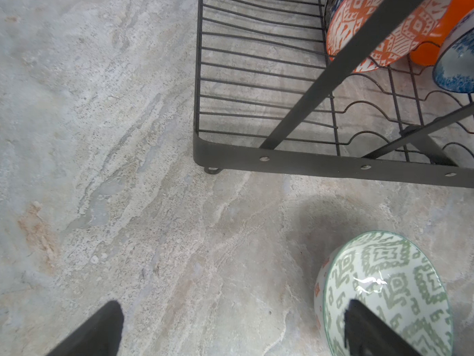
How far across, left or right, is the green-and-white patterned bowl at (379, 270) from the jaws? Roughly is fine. 143 millimeters to the right
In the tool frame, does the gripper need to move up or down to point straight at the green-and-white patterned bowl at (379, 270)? down
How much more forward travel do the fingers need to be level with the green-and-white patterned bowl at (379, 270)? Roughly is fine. 101 millimeters
